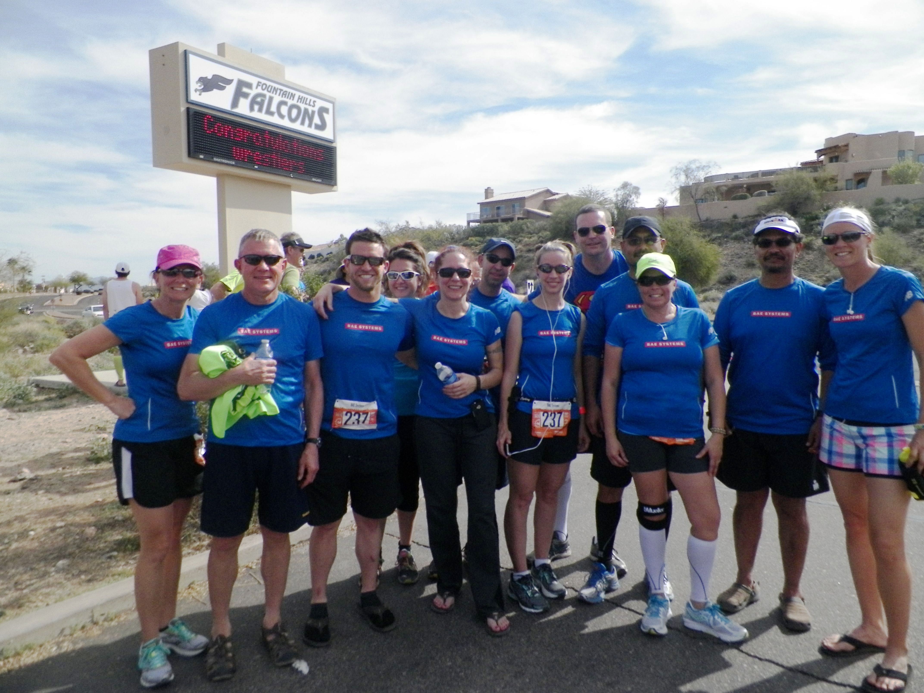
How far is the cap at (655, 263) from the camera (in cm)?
275.0
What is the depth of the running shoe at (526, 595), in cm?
310.6
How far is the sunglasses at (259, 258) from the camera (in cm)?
245.1
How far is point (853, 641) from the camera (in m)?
2.650
